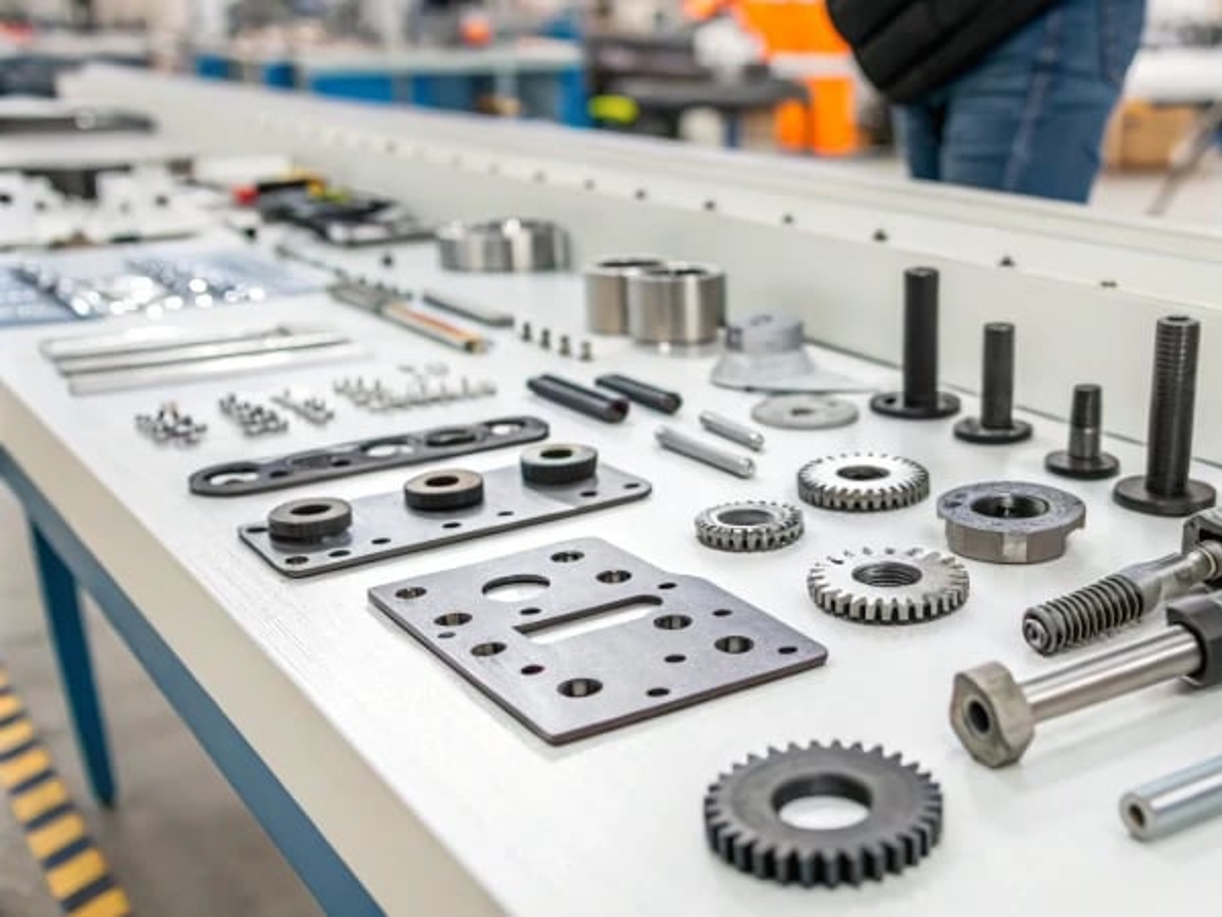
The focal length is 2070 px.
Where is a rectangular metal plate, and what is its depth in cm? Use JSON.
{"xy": [593, 636], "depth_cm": 85.8}
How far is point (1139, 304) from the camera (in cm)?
112.3
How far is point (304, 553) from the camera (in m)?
0.952
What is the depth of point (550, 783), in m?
0.750
